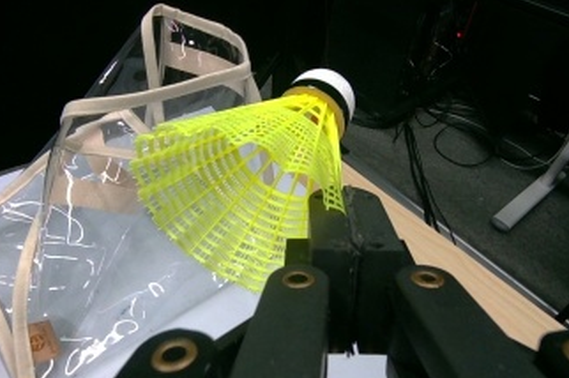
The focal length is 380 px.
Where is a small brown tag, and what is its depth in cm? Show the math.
Position in the image: (45, 343)
Opposite edges: (41, 322), (47, 358)
Size in pixels = √((47 - 41)² + (358 - 322)²) = 36 px
True size ≈ 2.9 cm
Distance from the camera = focal length · true size / size in pixels = 380 · 2.9 / 36 = 30.6 cm
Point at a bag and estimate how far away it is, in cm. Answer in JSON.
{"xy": [83, 278], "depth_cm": 35.9}
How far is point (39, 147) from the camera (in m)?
1.196
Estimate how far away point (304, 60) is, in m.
1.546
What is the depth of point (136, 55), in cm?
38.9
